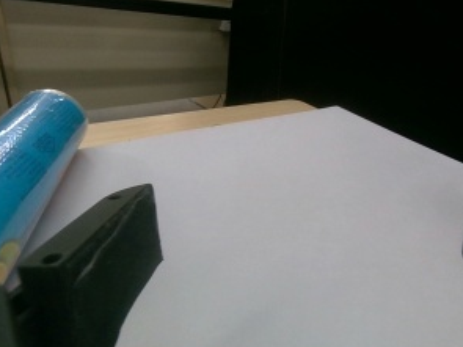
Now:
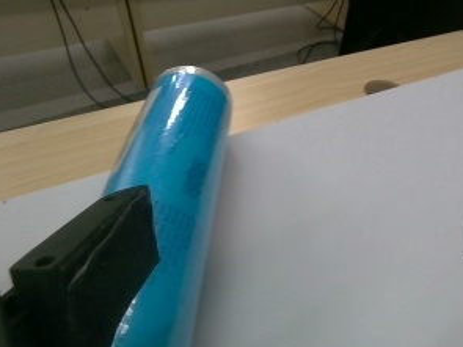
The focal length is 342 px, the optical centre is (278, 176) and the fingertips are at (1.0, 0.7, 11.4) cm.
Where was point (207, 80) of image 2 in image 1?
[68, 100]
